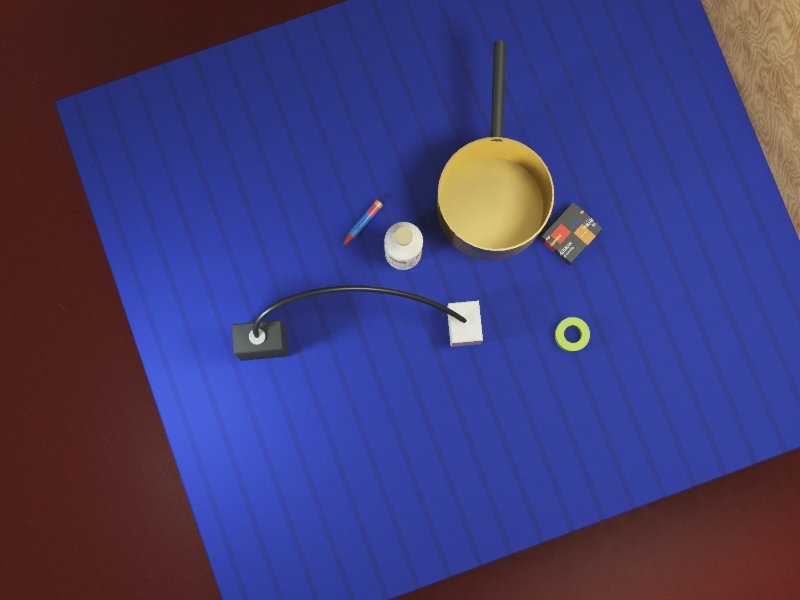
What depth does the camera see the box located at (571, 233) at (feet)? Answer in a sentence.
The picture puts the box located at (571, 233) at a depth of 7.9 ft.

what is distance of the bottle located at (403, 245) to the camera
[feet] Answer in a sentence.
Measured from the camera, the bottle located at (403, 245) is 7.5 ft away.

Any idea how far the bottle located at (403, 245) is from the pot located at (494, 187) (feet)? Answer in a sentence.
A straight line from the bottle located at (403, 245) to the pot located at (494, 187) would be 0.8 ft long.

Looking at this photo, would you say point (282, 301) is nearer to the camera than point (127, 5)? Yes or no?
Yes.

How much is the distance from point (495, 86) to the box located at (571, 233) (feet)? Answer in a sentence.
The vector from point (495, 86) to the box located at (571, 233) has a length of 1.0 ft.

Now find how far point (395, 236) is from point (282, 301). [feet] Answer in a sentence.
The real-world distance between point (282, 301) and point (395, 236) is approximately 0.7 ft.

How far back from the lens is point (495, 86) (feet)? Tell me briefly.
The picture puts point (495, 86) at a depth of 7.7 ft.

